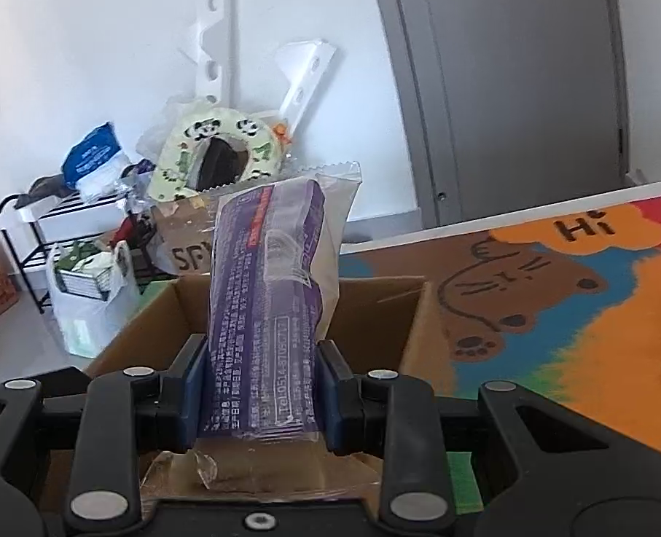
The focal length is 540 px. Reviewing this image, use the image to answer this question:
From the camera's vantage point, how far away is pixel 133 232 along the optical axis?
1.798m

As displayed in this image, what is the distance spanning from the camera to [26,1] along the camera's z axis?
1.572m

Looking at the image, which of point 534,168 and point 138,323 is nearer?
point 138,323

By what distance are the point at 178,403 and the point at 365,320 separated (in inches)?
7.06

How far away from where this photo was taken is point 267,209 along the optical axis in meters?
0.153

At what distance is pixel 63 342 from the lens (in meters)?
1.789

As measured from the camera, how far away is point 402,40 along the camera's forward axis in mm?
1636

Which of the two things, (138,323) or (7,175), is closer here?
(138,323)

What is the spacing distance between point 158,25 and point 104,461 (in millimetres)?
1846

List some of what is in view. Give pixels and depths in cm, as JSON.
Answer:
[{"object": "box", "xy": [380, 322], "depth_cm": 26.7}, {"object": "long purple snack pack", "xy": [271, 293], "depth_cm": 13.3}, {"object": "colourful cartoon mat", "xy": [610, 307], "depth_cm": 34.6}]

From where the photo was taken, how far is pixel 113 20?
1.616m

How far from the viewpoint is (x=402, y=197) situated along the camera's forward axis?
6.248ft

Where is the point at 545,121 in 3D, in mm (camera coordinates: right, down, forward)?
(762, -493, 1752)

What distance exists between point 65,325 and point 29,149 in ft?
2.469

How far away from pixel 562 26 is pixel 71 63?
1.724 metres

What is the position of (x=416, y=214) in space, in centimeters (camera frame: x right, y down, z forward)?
(30.9, -18.9, 193.1)

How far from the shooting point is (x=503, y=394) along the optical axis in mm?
93
